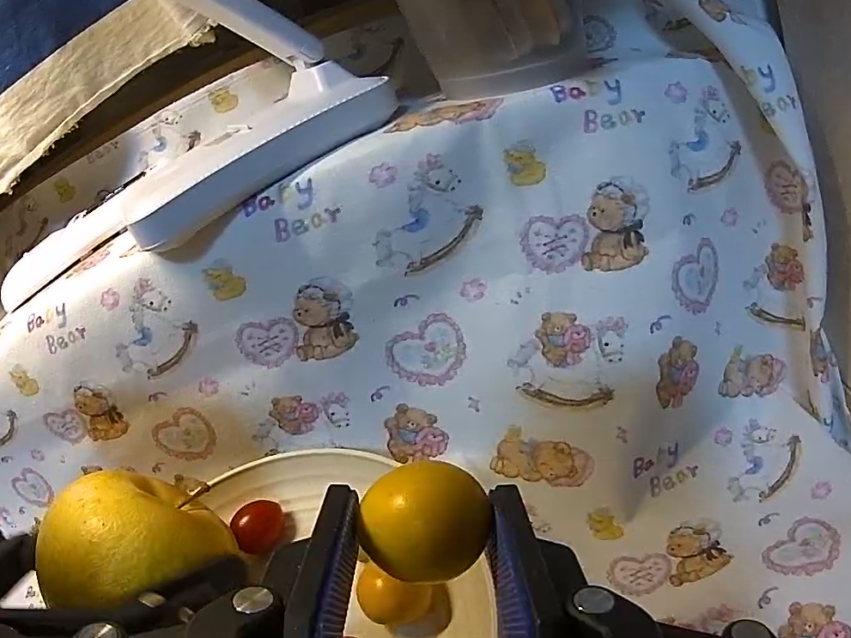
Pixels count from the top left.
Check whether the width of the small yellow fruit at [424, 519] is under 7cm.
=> Yes.
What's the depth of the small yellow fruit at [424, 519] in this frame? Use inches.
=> Approximately 4.1in.
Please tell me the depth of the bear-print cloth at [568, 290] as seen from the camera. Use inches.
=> Approximately 8.4in.
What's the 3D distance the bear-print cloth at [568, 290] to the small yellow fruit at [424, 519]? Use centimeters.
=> Approximately 13.9cm.
